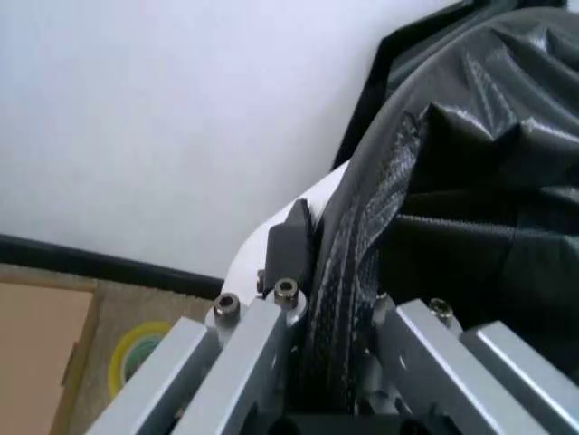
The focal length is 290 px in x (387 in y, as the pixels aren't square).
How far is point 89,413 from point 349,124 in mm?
510

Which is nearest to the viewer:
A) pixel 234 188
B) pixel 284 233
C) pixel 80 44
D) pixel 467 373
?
pixel 467 373

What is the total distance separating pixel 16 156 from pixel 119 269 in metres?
0.200

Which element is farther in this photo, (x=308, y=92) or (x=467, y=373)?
(x=308, y=92)

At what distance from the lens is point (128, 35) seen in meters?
0.342

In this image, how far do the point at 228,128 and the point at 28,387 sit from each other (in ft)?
1.233

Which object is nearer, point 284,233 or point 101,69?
point 284,233

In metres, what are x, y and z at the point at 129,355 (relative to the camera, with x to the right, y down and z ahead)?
(-0.262, 0.168, 0.481)

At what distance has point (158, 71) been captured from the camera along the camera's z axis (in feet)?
1.198

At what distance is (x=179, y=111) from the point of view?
1.288 ft

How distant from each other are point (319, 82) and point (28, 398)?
0.496m

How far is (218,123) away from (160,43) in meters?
0.099

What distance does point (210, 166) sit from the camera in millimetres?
441

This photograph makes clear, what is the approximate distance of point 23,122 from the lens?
387 mm

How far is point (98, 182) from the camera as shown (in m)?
0.442

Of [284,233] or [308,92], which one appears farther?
[308,92]

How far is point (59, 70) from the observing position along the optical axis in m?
0.356

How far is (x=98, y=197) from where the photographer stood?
45.7cm

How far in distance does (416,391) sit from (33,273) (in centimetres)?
64.9

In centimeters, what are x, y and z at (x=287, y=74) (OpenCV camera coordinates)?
(-0.2, -13.9, 37.8)

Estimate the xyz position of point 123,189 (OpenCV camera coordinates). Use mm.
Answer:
(-256, -34, 453)

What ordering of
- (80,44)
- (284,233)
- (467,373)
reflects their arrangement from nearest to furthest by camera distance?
(467,373), (284,233), (80,44)

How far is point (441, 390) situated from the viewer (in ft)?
0.223
